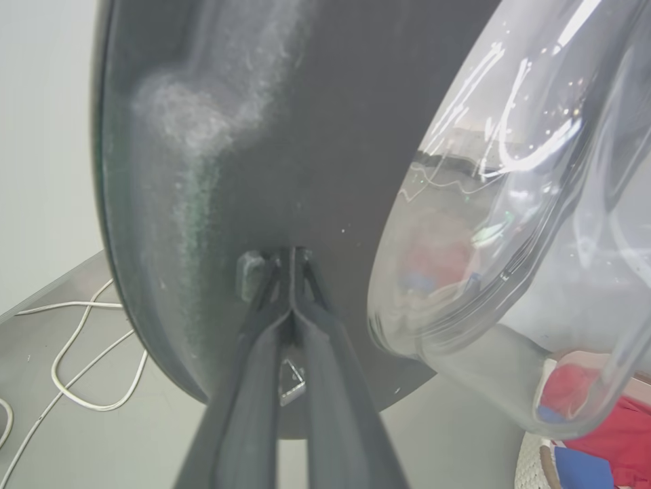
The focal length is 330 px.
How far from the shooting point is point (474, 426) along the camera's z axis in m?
0.563

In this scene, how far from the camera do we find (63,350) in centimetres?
66.7

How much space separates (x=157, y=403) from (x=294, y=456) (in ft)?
0.910

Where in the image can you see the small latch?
(249,272)

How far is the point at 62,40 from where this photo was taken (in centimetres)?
50.3

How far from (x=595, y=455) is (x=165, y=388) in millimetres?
685

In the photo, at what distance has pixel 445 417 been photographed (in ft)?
1.884

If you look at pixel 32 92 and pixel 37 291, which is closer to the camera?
pixel 32 92

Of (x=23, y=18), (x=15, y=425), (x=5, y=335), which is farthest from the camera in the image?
(x=5, y=335)

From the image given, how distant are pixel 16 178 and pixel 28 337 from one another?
37.7 centimetres

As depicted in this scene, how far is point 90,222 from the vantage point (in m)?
0.683

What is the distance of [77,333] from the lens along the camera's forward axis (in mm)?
696

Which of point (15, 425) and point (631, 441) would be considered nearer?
point (631, 441)

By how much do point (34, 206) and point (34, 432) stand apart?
1.339 feet

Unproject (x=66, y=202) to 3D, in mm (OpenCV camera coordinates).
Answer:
(-519, -84, 623)

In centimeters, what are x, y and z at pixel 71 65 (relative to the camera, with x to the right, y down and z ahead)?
(-44.1, -31.1, 52.9)

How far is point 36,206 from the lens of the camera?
0.583 metres

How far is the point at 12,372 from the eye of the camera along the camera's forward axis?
2.061 ft
